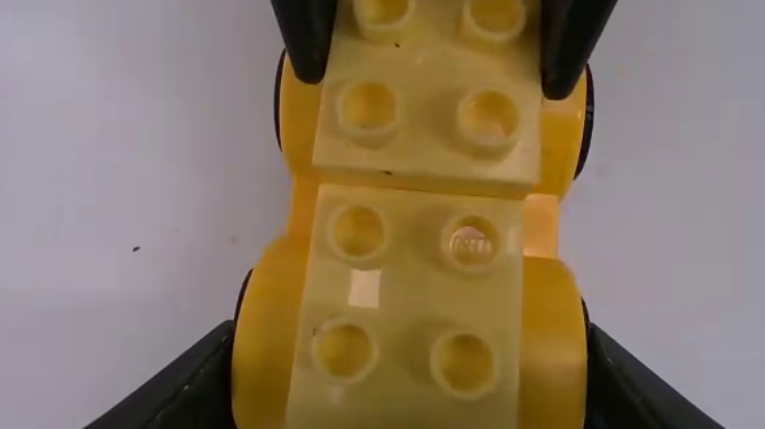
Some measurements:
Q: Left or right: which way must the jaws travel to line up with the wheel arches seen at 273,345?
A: left
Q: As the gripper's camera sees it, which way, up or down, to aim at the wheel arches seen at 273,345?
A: up
